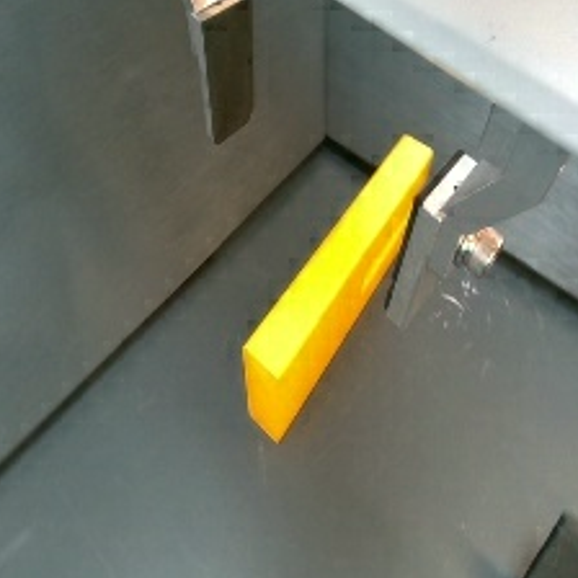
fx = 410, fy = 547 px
Q1. Checking: how far is point (99, 432) from my camera right now, in centimeters? Answer in a sentence.
A1. From the look of it, point (99, 432) is 21.1 cm from the camera.

Q2. Are the camera and point (481, 403) less than 10 cm apart?
A2. no

Q3. Less than 49 cm between the lens and point (50, 421)?
A3. yes

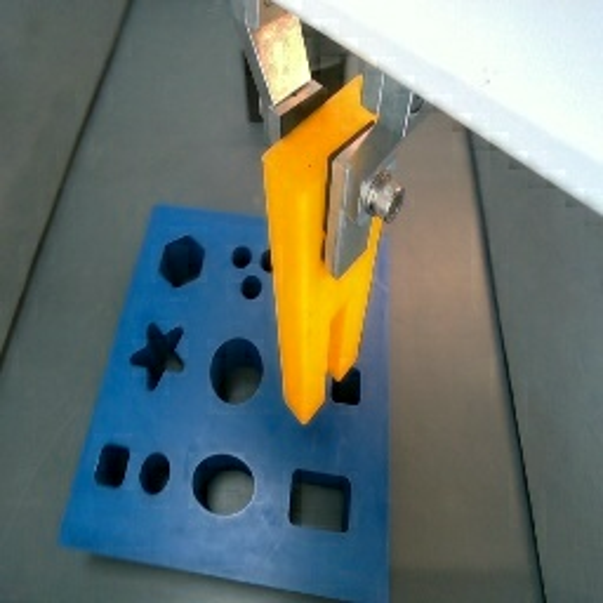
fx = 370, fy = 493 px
Q4. Checking: how far is point (453, 366) from my camera right now, in centimeters? Answer in a sentence.
A4. From the look of it, point (453, 366) is 35.3 cm from the camera.

Q5. Are the camera and point (314, 267) less than 29 cm apart?
A5. yes

Q6. Less than 16 cm between the lens and point (27, 191)?
A6. no

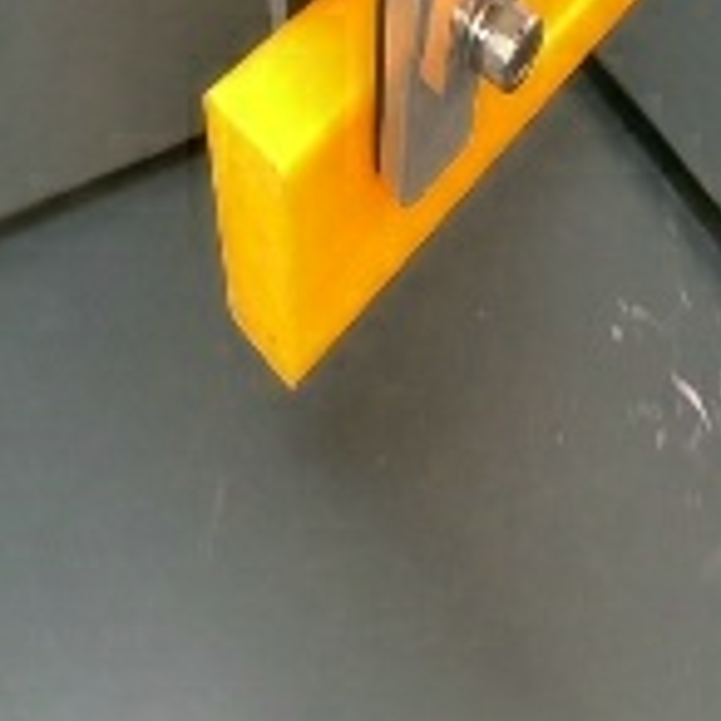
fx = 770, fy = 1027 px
Q7. Checking: how far is point (683, 111) from my camera right now, in centimeters? Answer in a sentence.
A7. From the look of it, point (683, 111) is 26.0 cm from the camera.

Q8. Are the camera and point (200, 46) less than 50 cm apart?
A8. yes

Q9. Less than 50 cm between the lens and point (397, 471)?
A9. yes

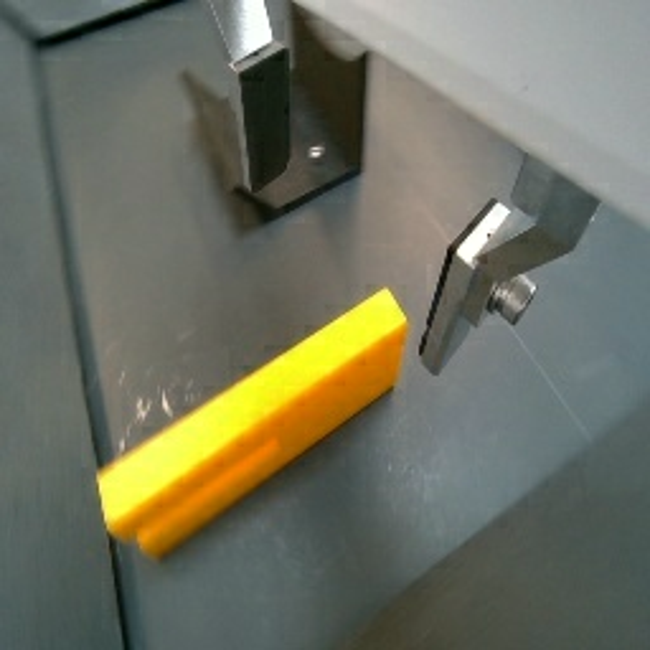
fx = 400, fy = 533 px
Q10. Checking: how far is point (36, 580) from my camera right now, in centimeters? Answer in a sentence.
A10. From the look of it, point (36, 580) is 17.1 cm from the camera.

Q11. Are the camera and point (288, 293) less than 56 cm apart?
A11. yes

Q12. Less than 10 cm between the lens and point (92, 356)?
A12. no

